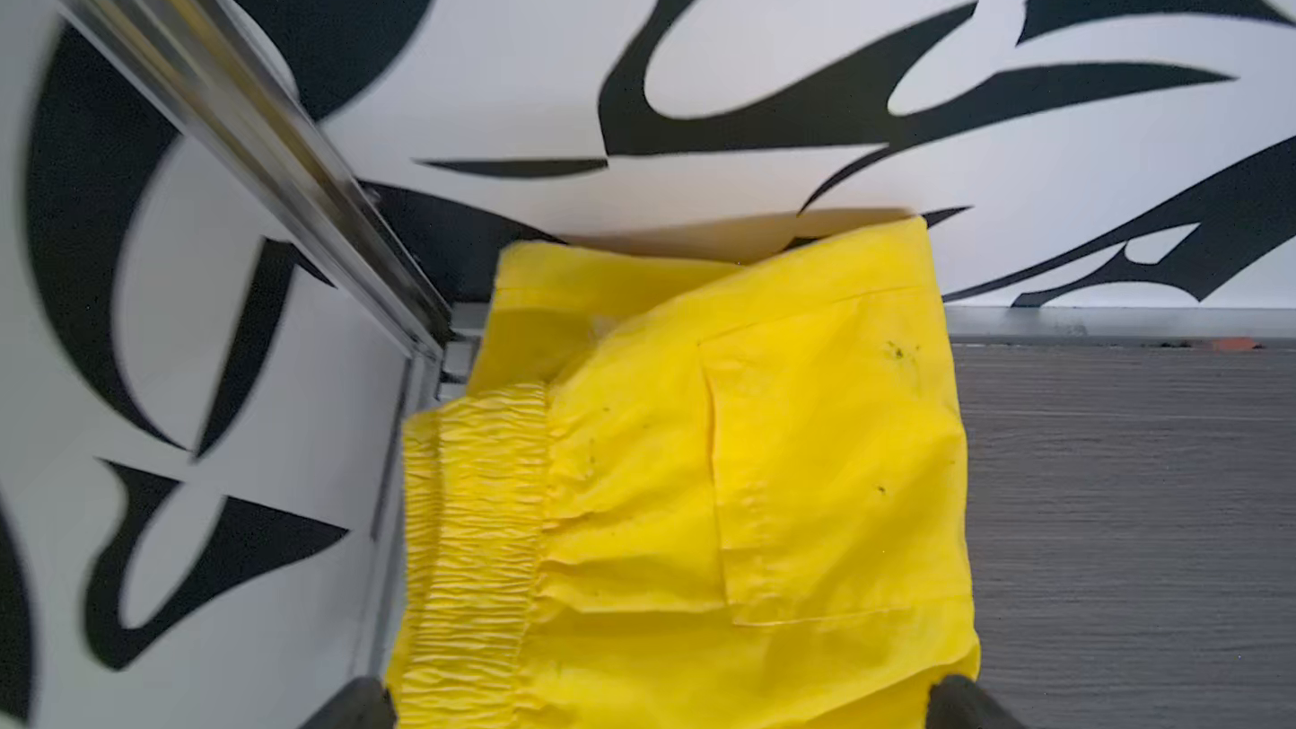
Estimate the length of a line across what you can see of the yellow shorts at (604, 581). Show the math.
Actual size ≈ 26.8 cm
Edge pixels: (408, 594), (967, 558)
Apparent size = √((967 − 408)² + (594 − 558)²) = 560 px
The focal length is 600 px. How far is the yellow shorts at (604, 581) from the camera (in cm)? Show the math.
Depth = focal length × actual size ÷ apparent size = 600 × 26.8 ÷ 560 = 28.7 cm
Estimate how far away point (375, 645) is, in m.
0.393
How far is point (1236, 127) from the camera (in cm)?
28.4
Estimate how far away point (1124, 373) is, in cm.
37.6
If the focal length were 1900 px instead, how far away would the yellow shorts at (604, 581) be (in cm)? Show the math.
Depth = focal length × actual size ÷ apparent size = 1900 × 26.8 ÷ 560 = 90.9 cm
